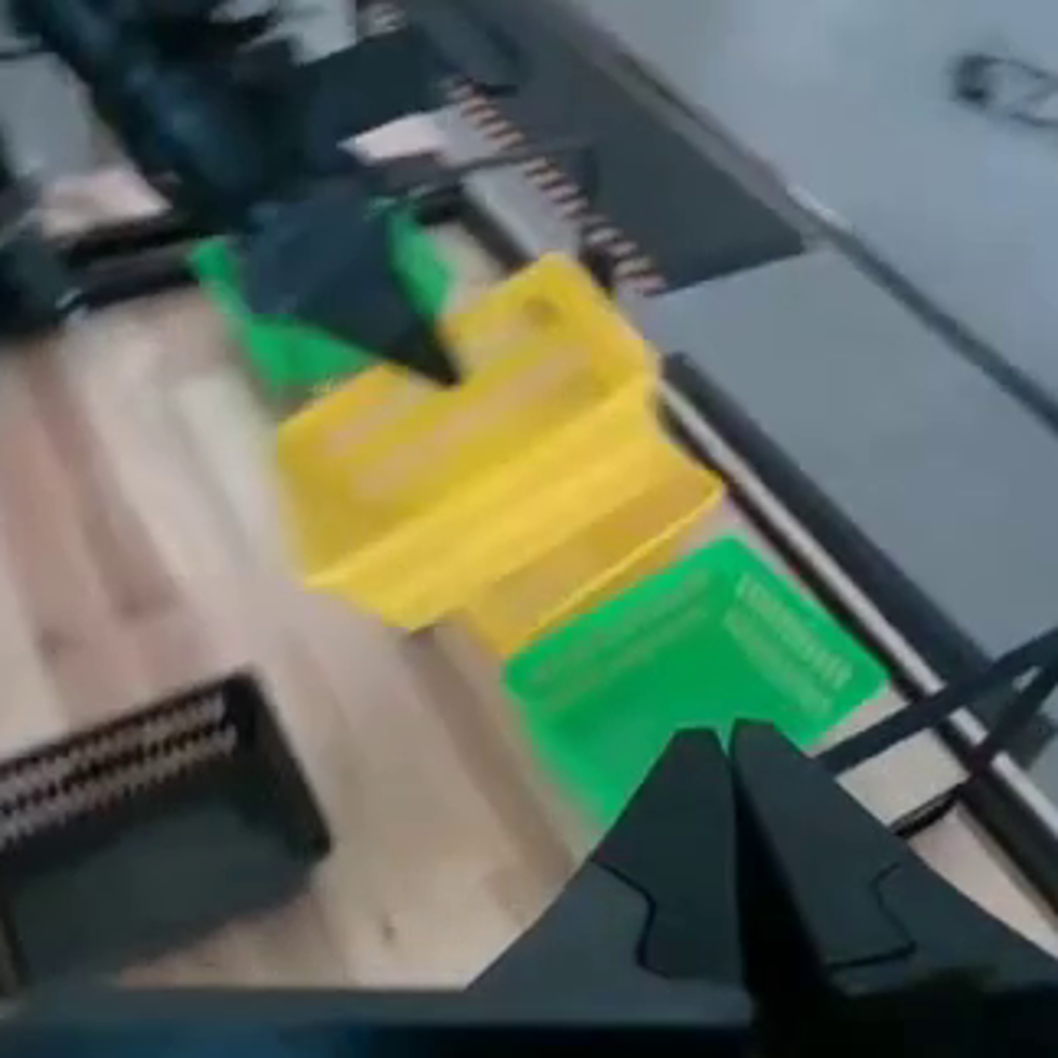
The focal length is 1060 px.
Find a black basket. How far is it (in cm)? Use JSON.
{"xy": [138, 834], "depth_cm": 51.7}
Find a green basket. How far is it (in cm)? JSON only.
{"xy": [710, 651], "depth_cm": 57.4}
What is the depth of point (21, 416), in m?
0.690
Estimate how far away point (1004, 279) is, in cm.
249.1
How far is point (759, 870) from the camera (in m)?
0.081
